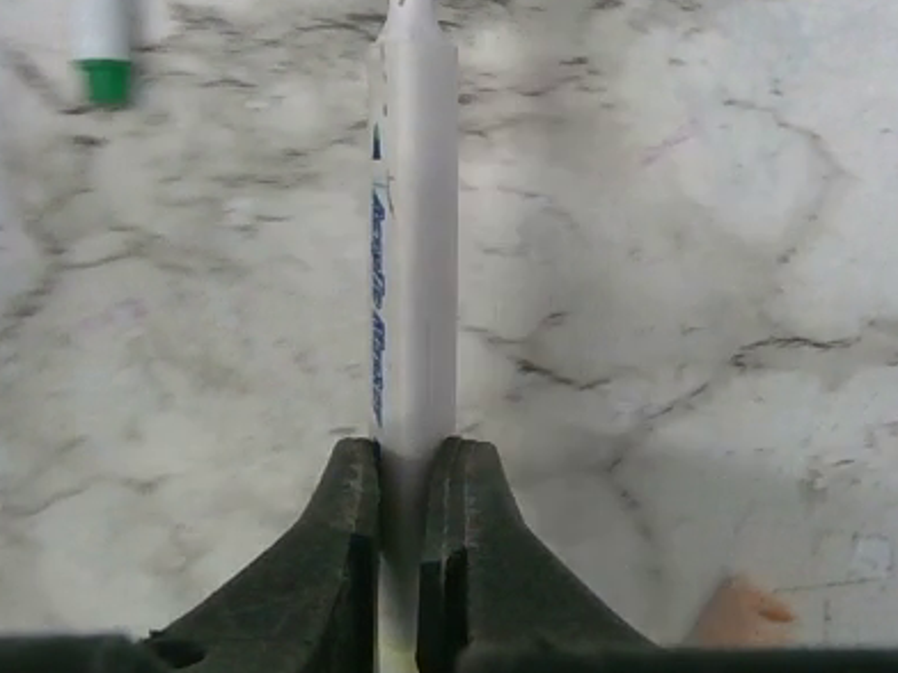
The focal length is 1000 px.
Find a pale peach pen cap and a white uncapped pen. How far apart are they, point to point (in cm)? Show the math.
Pale peach pen cap: pixel (738, 614), depth ≈ 17.3 cm
White uncapped pen: pixel (413, 241), depth ≈ 13.9 cm
Gap across the image ≈ 8.2 cm
Depth gap = 17.3 - 13.9 = 3.4 cm
Total distance = sqrt(gap across the image^2 + depth gap^2) = sqrt(8.2^2 + 3.4^2) = 8.9 cm
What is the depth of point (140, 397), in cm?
20.6
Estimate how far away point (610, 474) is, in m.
0.177
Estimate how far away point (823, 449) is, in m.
0.166
